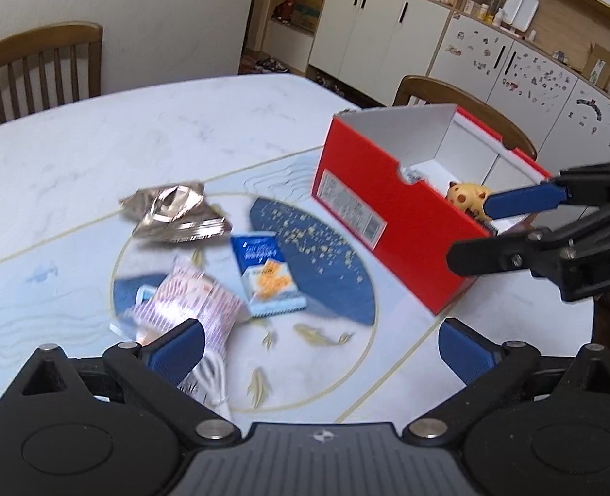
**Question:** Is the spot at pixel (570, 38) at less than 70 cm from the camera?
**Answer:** no

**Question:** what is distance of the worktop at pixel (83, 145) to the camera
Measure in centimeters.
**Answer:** 41.3 cm

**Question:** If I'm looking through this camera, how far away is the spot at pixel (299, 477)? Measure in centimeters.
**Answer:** 4.7 cm

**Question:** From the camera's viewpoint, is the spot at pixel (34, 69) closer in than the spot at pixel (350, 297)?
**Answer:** no

